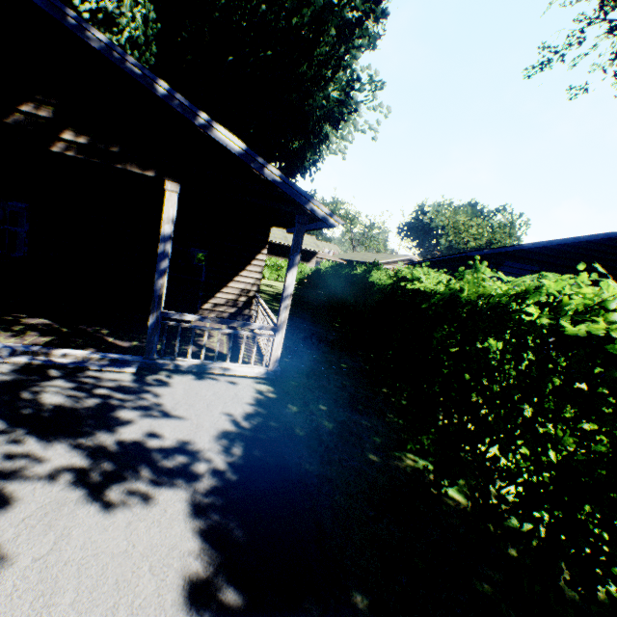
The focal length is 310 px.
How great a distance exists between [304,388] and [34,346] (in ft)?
16.9

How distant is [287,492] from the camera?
3.68 meters

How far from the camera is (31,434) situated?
12.3 ft

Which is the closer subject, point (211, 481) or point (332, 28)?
point (211, 481)

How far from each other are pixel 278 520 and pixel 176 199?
5.33 meters

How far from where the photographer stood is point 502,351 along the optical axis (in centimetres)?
341

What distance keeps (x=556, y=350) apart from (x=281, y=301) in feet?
15.7

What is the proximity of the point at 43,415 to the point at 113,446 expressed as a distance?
3.96 feet

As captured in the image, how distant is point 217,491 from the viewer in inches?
137

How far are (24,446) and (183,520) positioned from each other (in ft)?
7.02

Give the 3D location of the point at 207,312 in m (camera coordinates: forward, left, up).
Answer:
(11.09, 3.62, -0.16)

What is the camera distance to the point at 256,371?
6.65 metres

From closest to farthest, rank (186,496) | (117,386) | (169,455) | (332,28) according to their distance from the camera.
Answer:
(186,496) < (169,455) < (117,386) < (332,28)

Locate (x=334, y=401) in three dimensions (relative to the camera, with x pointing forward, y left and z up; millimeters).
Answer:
(6426, -532, -1938)

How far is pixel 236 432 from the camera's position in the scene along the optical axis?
465cm

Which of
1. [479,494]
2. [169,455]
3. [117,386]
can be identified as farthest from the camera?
[117,386]

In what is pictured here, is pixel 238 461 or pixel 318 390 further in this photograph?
pixel 318 390

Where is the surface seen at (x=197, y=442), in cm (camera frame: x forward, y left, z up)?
(424, 153, -183)

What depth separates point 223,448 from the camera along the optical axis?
4.21 meters

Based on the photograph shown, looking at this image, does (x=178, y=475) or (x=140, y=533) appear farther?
(x=178, y=475)

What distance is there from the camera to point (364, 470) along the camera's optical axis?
438cm

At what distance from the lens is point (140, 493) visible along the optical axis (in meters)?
3.24

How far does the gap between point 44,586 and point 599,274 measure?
17938 millimetres
